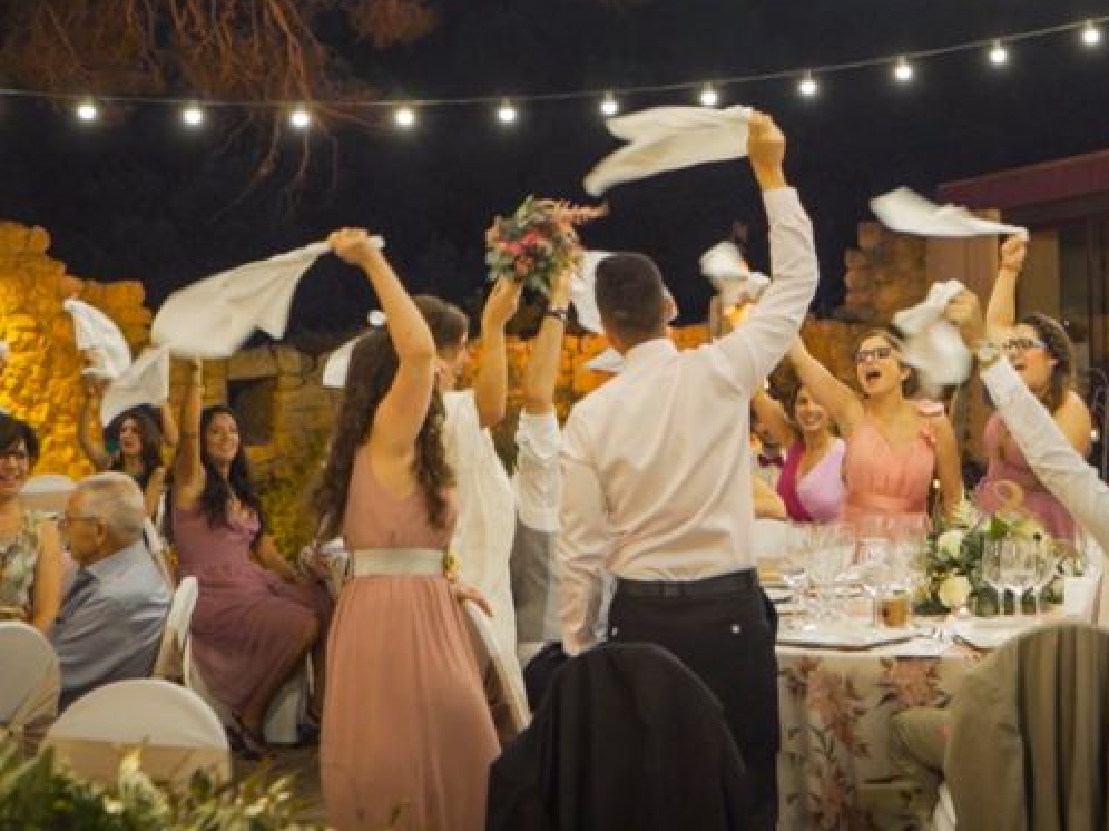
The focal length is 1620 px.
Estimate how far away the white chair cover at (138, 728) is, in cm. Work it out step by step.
Edges: (44, 736), (227, 737)
Real span ≈ 31.4 cm
Span in pixels = √((227 - 44)² + (737 - 736)²) = 183 px
Distance = focal length · real span / span in pixels = 1620 · 31.4 / 183 = 278.0 cm
